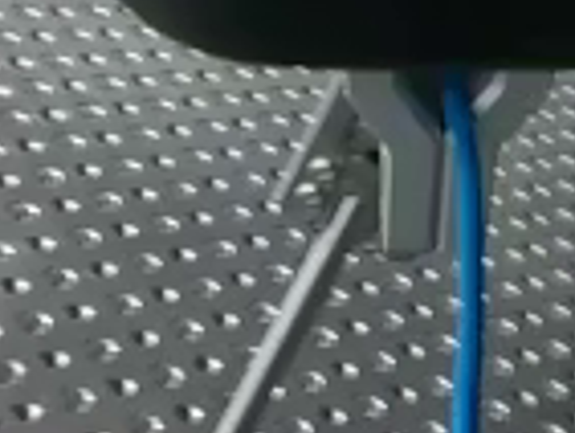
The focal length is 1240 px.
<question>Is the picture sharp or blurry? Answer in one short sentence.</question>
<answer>The picture is blurry and low in detail.</answer>
<question>Straight-line distance, the spot at pixel <254, 75> to the spot at pixel <271, 357>? Tell me briefly.</question>
<answer>Estimated: 0.218 meters.</answer>
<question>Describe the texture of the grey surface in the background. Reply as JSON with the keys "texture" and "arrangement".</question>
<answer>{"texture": "small shiny raised bumps", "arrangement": "repeating rows"}</answer>
<question>Taking 0.4 meters as the threshold, is the spot at pixel <311, 263> beyond it from the camera? Write 1 for yes and 0 for no.</question>
<answer>0</answer>
<question>What's the distance from my viewpoint to the spot at pixel <271, 357>? Tell me briefly.</question>
<answer>Close to 0.283 meters.</answer>
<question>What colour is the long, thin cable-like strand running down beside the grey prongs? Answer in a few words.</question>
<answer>Bright blue</answer>
<question>Tell me how far it is between the spot at pixel <311, 263> and the spot at pixel <564, 75>. Answer in a sentence.</question>
<answer>That's roughly 0.345 meters.</answer>
